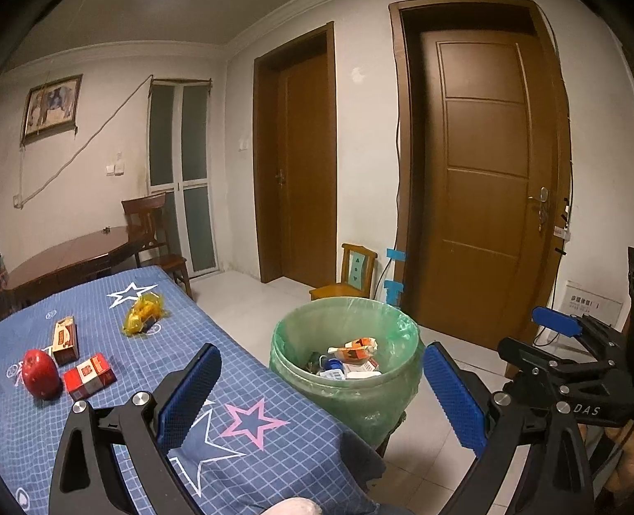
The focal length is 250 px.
**Question:** For this photo, is the yellow wrapper near (x=142, y=313) or the small wooden chair near (x=349, y=276) closer to the camera? Answer in a sentence.
**Answer:** For the yellow wrapper near (x=142, y=313) versus the small wooden chair near (x=349, y=276), closer to the camera is the yellow wrapper.

**Question:** Need the closer of the green-lined trash bucket near (x=405, y=334) and pixel (x=393, y=124) to the camera. Answer in a sentence.
**Answer:** When the green-lined trash bucket near (x=405, y=334) and pixel (x=393, y=124) are compared by distance to the camera, the closer is the green-lined trash bucket near (x=405, y=334).

**Question:** How far away does the blue star tablecloth table near (x=248, y=388) sit from the point where this was shot? Answer in a sentence.
**Answer:** The depth of the blue star tablecloth table near (x=248, y=388) is 26.6 cm.

**Question:** Checking: how far is pixel (x=408, y=293) from my camera right now? Answer in a sentence.
**Answer:** Measured from the camera, pixel (x=408, y=293) is 144.7 cm away.

**Question:** What's the 3D distance the small wooden chair near (x=349, y=276) to the green-lined trash bucket near (x=405, y=334)? Answer in a sentence.
**Answer:** The small wooden chair near (x=349, y=276) and the green-lined trash bucket near (x=405, y=334) sit about 114.0 cm from each other.

**Question:** Looking at this photo, what's the depth of pixel (x=187, y=384)? Answer in a sentence.
**Answer:** Measured from the camera, pixel (x=187, y=384) is 7.4 cm away.

**Question:** For pixel (x=202, y=183) and pixel (x=416, y=426), how much farther from the camera is the first? Answer in a sentence.
**Answer:** Relative to the camera, pixel (x=202, y=183) is deeper than pixel (x=416, y=426) by 145.8 cm.

